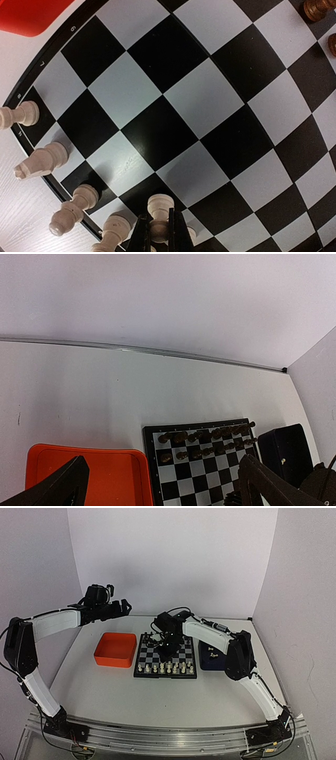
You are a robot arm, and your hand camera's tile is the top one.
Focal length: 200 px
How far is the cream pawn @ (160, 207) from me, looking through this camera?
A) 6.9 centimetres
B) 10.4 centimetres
B
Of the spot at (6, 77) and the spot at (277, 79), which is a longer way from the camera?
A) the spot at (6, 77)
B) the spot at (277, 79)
A
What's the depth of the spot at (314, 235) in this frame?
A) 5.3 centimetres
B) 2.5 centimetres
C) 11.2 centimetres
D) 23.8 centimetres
C
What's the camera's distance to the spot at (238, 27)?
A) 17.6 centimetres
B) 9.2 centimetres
B
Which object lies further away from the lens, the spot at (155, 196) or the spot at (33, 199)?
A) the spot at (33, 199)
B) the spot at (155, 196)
A
